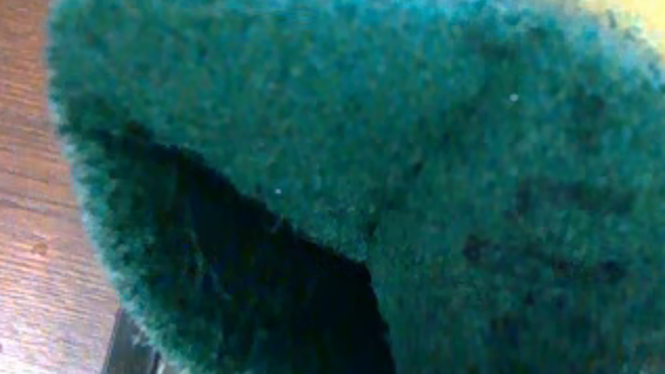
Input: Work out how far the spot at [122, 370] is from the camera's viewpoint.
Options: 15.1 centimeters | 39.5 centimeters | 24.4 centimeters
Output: 24.4 centimeters
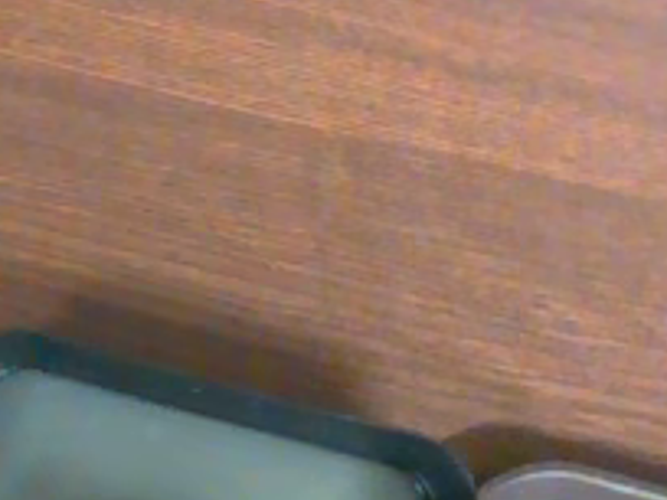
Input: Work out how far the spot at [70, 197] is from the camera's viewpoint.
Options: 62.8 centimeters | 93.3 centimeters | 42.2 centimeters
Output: 42.2 centimeters
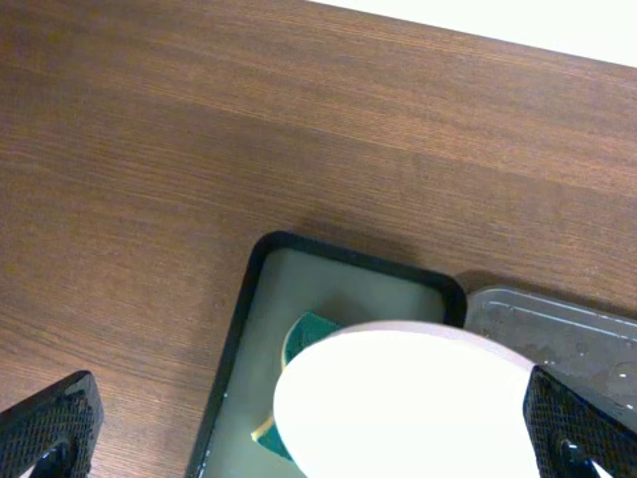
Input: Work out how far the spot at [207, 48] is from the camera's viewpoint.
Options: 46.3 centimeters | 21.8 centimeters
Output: 46.3 centimeters
